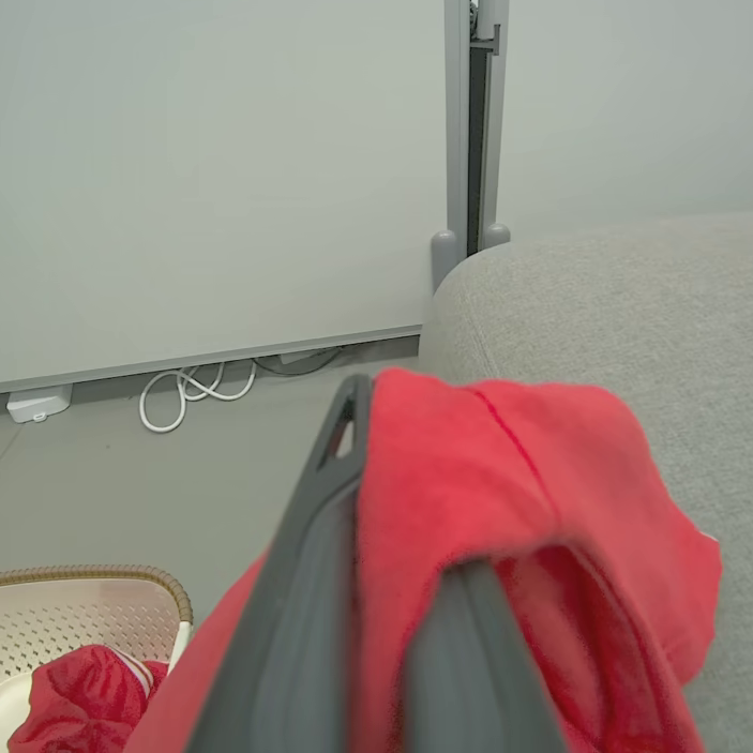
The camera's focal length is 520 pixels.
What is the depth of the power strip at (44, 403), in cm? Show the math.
Real size: about 10.2 cm
Endpoints: (8, 410), (70, 399)
Size in the image = sqrt((70 - 8)^2 + (410 - 399)^2) = 63 px
Depth = focal length * real size / size in the image = 520 * 10.2 / 63 = 84.2 cm
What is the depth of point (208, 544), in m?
0.671
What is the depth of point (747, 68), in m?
0.674
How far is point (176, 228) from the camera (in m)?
0.734
